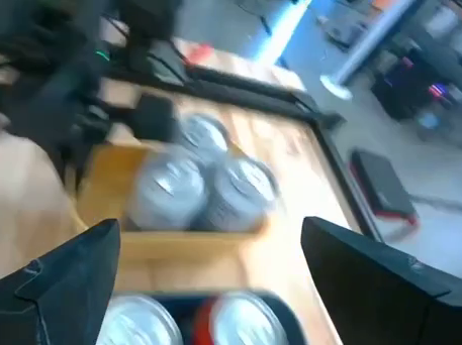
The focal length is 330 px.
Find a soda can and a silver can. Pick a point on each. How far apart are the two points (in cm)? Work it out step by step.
Soda can: at (241, 336), depth ≈ 21.6 cm
Silver can: at (243, 198), depth ≈ 29.9 cm
Difference in the image plane ≈ 8.9 cm
Depth difference = 29.9 - 21.6 = 8.3 cm
Distance = √(difference in the image plane² + depth difference²) = √(8.9² + 8.3²) = 12.2 cm
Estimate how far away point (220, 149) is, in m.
0.32
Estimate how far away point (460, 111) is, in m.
2.75
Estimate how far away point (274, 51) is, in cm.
301.0
